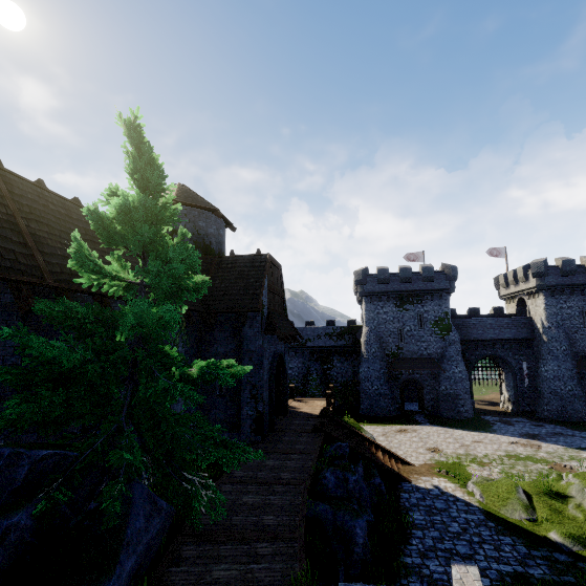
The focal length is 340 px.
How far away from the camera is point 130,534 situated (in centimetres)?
496

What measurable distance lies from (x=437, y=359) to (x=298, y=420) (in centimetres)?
2550

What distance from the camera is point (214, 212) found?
753 inches

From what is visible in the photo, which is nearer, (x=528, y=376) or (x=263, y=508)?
(x=263, y=508)

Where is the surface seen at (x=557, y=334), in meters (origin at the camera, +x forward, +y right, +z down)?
(35.88, 28.78, 4.58)

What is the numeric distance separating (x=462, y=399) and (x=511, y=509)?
26.6 m

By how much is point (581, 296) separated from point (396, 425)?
2535cm

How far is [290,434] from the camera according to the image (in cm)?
1606

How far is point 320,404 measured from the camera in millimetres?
23833

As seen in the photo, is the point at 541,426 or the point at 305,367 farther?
the point at 305,367

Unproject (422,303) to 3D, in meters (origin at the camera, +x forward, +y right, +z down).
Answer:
(39.25, 15.36, 1.25)

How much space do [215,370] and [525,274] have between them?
43963 millimetres

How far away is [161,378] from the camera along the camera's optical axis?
609cm

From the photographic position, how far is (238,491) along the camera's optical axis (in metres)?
10.3

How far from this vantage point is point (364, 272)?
4016cm

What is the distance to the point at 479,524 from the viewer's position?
11689 mm

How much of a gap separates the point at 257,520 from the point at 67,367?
6086 mm

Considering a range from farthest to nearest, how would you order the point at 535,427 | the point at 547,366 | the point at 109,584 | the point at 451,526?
the point at 547,366
the point at 535,427
the point at 451,526
the point at 109,584

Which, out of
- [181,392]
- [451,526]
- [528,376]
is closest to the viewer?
[181,392]

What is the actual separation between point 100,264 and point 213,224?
12.9 metres

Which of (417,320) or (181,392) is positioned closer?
(181,392)

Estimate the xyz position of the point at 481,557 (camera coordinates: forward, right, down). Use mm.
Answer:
(9982, 5661, 7921)

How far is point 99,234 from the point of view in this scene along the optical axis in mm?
7102
